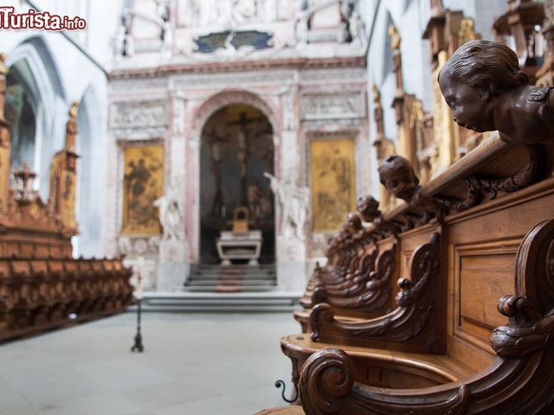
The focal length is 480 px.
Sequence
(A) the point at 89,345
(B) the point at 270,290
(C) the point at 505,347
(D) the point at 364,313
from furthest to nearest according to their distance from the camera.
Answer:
(B) the point at 270,290 > (A) the point at 89,345 > (D) the point at 364,313 > (C) the point at 505,347

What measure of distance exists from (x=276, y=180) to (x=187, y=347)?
8.13 metres

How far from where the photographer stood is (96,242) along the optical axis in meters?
12.6

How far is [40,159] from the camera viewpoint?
37.6 ft

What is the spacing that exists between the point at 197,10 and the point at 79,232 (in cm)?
710

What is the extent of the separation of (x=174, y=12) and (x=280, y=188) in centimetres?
605

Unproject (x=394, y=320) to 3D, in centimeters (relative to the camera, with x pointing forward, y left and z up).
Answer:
(161, -39, -38)

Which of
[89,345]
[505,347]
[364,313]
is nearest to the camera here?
[505,347]

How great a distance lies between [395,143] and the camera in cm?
910

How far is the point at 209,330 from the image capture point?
18.9 feet

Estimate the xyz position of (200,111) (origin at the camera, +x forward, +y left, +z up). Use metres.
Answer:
(13.06, 2.08, 2.60)

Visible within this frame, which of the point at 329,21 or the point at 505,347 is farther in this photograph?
the point at 329,21

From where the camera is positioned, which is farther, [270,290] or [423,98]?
[270,290]

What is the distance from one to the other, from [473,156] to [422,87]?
20.6 ft

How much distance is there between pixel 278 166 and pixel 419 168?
6.16 meters

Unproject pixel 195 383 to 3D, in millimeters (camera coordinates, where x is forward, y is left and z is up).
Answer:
(3091, 527, -1134)

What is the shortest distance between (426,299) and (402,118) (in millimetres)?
6691

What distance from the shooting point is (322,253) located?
12.2 m

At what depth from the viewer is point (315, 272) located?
16.4ft

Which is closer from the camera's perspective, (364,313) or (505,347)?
(505,347)

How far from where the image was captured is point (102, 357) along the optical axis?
159 inches

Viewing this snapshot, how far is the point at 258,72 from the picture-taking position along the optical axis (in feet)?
42.3

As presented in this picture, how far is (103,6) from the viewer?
13.1 m
